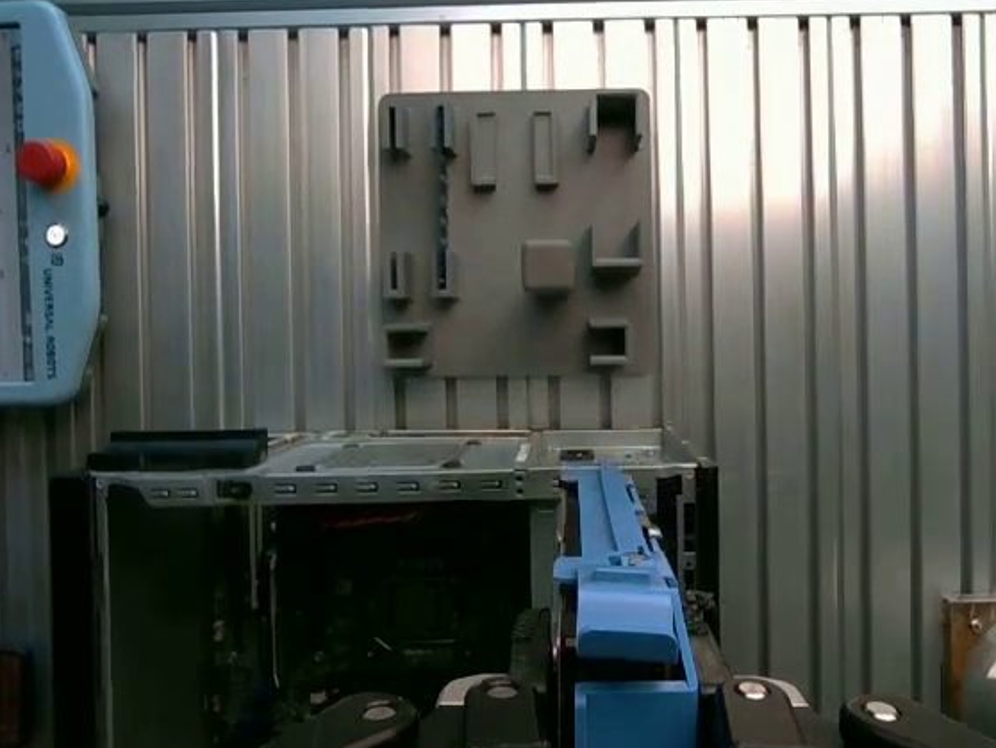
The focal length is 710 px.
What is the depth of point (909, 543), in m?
0.544
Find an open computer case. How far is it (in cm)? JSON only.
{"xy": [352, 463], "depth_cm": 40.2}
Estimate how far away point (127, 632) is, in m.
0.403
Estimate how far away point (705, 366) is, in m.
0.543
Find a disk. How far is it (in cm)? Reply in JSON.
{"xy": [611, 588], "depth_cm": 13.4}
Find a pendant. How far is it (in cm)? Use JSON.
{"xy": [40, 211], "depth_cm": 50.2}
